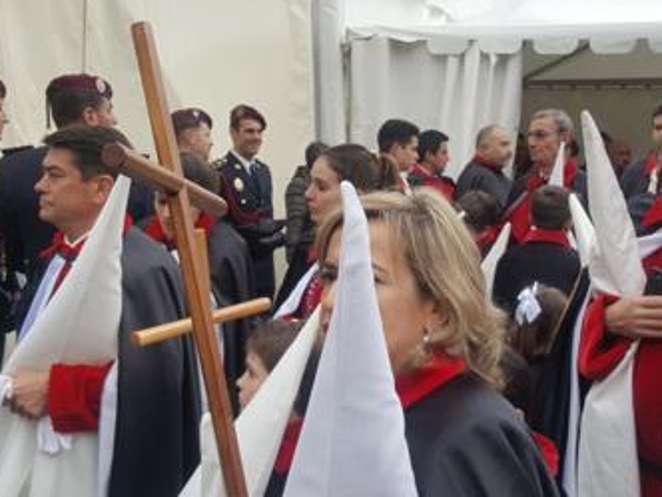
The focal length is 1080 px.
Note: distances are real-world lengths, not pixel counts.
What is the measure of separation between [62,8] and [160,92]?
197 inches

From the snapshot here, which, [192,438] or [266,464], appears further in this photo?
[192,438]

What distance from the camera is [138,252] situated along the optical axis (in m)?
3.07

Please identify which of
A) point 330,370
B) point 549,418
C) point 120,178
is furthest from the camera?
point 549,418

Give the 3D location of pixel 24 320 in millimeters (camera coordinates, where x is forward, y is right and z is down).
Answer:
(3326, -938, 221)

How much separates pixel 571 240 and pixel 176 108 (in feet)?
12.0

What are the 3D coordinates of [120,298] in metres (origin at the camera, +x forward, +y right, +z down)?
(2.87, -0.56, 0.13)

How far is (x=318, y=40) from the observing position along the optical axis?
10323 mm

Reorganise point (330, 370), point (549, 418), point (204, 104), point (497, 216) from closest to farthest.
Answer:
point (330, 370), point (549, 418), point (497, 216), point (204, 104)

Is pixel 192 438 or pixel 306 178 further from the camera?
pixel 306 178

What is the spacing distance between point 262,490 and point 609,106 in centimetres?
1501

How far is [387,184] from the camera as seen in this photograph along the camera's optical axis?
5.45 m

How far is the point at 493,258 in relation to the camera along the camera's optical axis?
5.12 metres

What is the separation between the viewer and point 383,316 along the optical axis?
6.28ft

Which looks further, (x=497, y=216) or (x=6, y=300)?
(x=497, y=216)

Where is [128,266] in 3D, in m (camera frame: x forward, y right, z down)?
(2.99, -0.56, 0.05)

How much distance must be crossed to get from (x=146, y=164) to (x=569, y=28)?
8811 mm

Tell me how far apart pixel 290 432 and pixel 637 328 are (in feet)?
3.92

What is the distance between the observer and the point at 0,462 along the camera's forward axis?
294 centimetres

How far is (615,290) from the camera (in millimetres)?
3105

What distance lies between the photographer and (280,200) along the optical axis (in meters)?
9.35

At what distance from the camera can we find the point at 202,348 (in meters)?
1.86

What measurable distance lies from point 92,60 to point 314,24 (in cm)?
377
